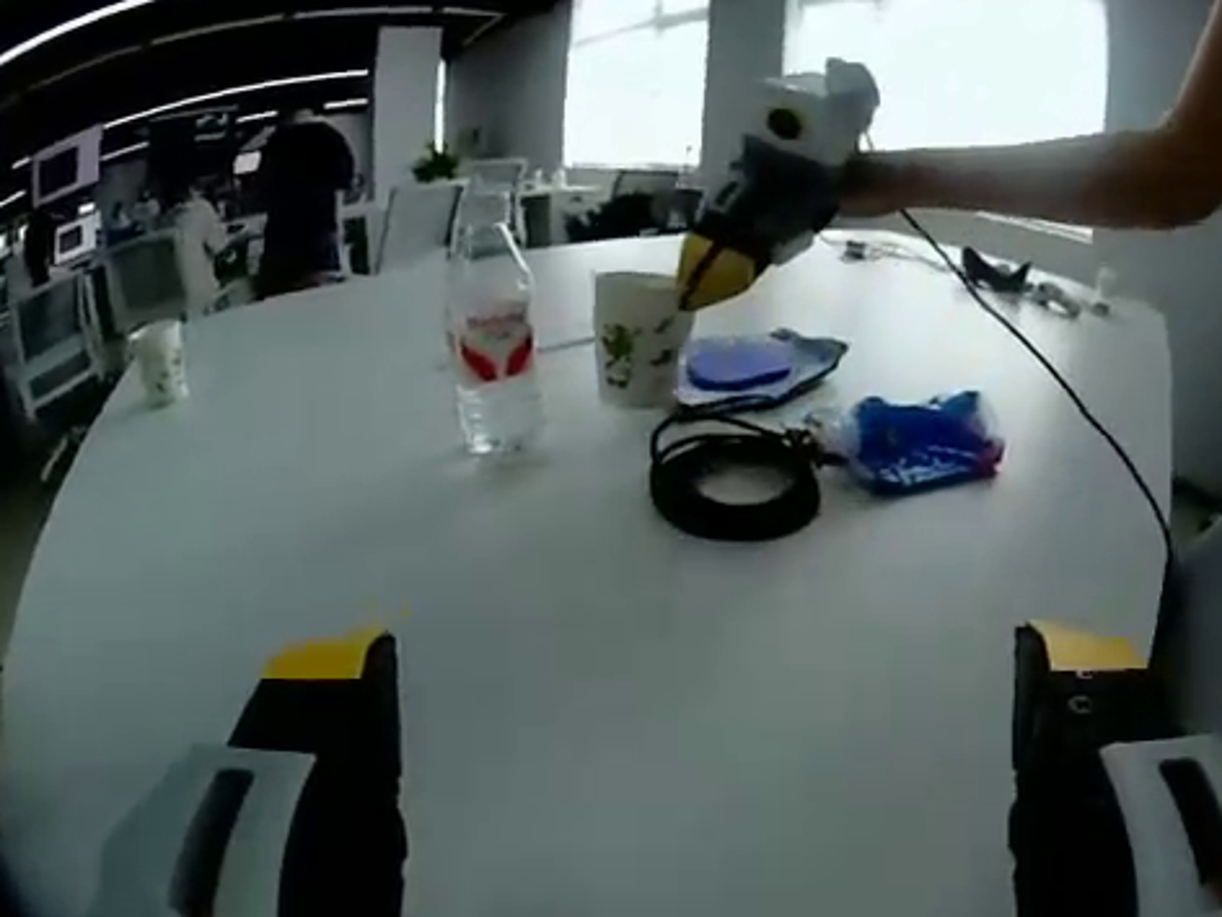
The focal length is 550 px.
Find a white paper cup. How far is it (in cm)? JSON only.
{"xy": [638, 340], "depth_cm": 33.1}
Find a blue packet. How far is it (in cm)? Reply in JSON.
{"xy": [917, 441], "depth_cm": 38.6}
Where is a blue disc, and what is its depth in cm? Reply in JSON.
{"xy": [746, 363], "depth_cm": 51.0}
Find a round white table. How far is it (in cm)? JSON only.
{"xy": [586, 755], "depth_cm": 17.2}
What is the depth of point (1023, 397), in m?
0.514
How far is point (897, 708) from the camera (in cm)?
19.4
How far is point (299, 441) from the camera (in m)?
0.355
